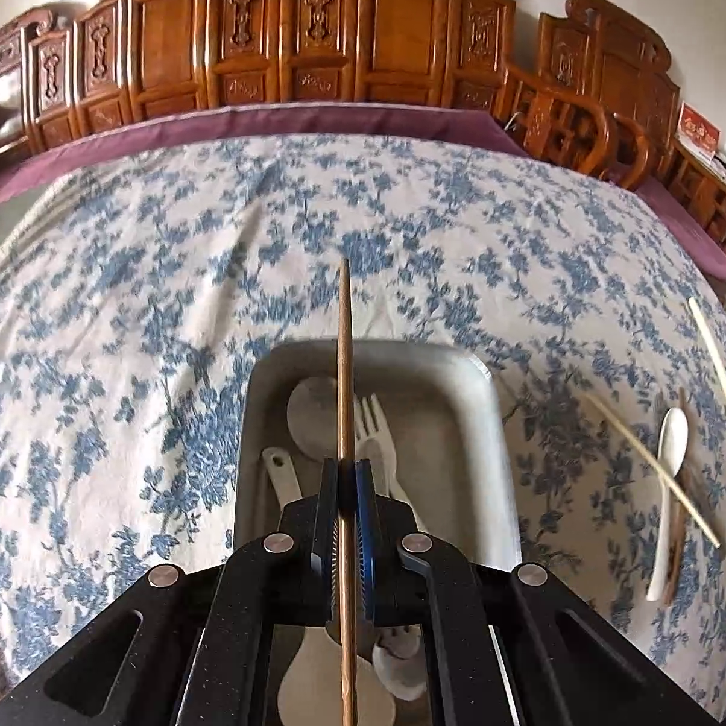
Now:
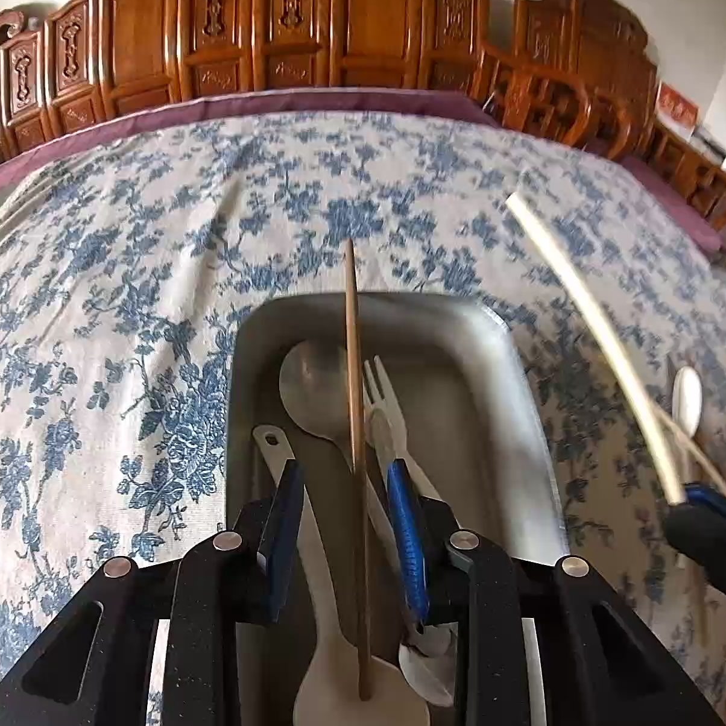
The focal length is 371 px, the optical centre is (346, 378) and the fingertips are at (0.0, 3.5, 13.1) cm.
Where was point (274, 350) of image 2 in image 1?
[284, 384]
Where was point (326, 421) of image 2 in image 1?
[326, 448]
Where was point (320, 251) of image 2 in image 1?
[332, 285]
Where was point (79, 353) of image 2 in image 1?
[107, 368]
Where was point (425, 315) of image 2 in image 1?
[419, 361]
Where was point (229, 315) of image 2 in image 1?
[246, 344]
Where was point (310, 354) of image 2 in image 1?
[315, 388]
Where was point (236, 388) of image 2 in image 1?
[249, 416]
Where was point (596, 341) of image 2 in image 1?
[587, 380]
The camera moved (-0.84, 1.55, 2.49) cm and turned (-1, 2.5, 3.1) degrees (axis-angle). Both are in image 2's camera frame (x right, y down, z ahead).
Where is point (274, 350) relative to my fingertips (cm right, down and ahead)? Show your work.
Match in image 1: (284, 384)
Lens distortion: small
Corrected for the turn = (284, 384) rotated by (1, -2.5, -3.1) degrees = (267, 381)
Parallax in y = 381 − 350 = 31 px
Pixels from centre = 381 − 378 = 3 px
Depth = (focal length × move down − pixels from centre × move ahead) ÷ parallax = (371 × 1.55 − 3 × 2.49) ÷ 31 = (575.05 − 7.47) ÷ 31 = 567.58 ÷ 31 = 18.3 cm
Right of the camera = (x − centre x) × depth ÷ focal length = (274 − 346) × 18.3 ÷ 371 = -3.6 cm
Down from the camera = (y − centre y) × depth ÷ focal length = (350 − 378) × 18.3 ÷ 371 = -1.4 cm
From the fingertips = (right, down, depth) − fingertips = (-3.6, -1.4, 18.3) − (0.0, 3.5, 13.1) = (-3.6, -4.9, 5.2) cm
Between the fingers? no
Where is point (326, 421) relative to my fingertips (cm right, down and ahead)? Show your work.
Match in image 1: (326, 448)
Lens distortion: small
Corrected for the turn = (326, 448) rotated by (1, -2.5, -3.1) degrees = (313, 443)
Parallax in y = 443 − 421 = 22 px
Pixels from centre = 443 − 378 = 65 px
Depth = (focal length × move down − pixels from centre × move ahead) ÷ parallax = (371 × 1.55 − 65 × 2.49) ÷ 22 = (575.05 − 161.85) ÷ 22 = 413.2 ÷ 22 = 18.8 cm
Right of the camera = (x − centre x) × depth ÷ focal length = (326 − 346) × 18.8 ÷ 371 = -1.0 cm
Down from the camera = (y − centre y) × depth ÷ focal length = (421 − 378) × 18.8 ÷ 371 = 2.2 cm
From the fingertips = (right, down, depth) − fingertips = (-1.0, 2.2, 18.8) − (0.0, 3.5, 13.1) = (-1.0, -1.3, 5.7) cm
Between the fingers? no
